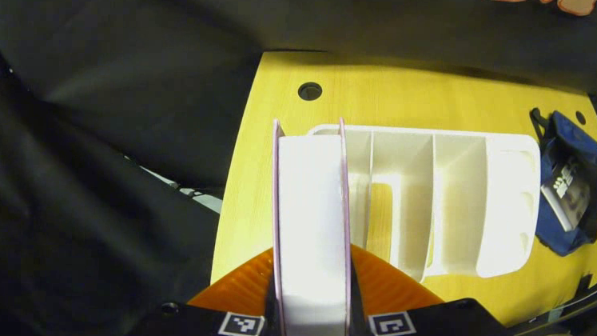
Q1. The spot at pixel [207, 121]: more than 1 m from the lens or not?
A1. No

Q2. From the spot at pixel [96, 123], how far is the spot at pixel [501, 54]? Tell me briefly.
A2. 0.88 m

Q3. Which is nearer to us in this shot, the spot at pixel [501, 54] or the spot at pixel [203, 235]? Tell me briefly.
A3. The spot at pixel [501, 54], by the look of it.

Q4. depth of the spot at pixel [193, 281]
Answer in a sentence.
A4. The depth is 0.85 m.

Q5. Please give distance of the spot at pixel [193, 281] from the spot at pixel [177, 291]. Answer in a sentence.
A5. It's about 0.09 m.

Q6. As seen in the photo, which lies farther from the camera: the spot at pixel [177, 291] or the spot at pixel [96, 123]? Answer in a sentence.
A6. The spot at pixel [177, 291] lies farther out.

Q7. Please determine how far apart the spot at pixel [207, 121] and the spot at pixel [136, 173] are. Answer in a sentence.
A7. That's roughly 0.25 m.

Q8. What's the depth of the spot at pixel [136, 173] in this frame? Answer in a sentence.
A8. The camera is 0.56 m from the spot at pixel [136, 173].

